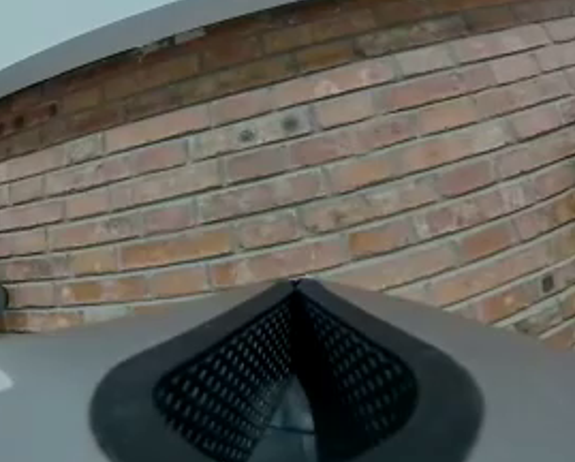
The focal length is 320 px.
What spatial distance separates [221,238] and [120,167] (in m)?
0.248

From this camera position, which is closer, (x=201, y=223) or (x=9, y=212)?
(x=201, y=223)

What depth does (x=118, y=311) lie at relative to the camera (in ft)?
2.006

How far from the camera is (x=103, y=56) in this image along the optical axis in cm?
53.6

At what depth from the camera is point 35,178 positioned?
2.056 ft

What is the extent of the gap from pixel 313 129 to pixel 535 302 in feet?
1.699

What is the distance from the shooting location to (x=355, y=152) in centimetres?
54.0

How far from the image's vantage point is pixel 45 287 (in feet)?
2.082

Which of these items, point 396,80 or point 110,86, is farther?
point 110,86

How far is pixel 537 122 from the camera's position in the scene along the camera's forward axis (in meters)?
0.492

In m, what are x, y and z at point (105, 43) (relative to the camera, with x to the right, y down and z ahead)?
(-0.355, -0.328, 0.496)

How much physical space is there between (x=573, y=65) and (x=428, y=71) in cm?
34.5

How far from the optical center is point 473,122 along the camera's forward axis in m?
0.509

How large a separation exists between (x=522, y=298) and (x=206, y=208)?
58.9 centimetres

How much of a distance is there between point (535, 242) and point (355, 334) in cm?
60.0

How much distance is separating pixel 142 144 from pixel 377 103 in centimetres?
45.5

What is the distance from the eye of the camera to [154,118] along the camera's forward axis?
1.906 feet

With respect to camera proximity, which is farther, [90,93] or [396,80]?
[90,93]

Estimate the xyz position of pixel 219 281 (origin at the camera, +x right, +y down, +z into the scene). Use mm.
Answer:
(-118, 90, 582)

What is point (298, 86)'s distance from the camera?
0.542 meters

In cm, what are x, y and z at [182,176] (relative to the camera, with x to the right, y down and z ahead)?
(-19.4, -9.4, 58.1)
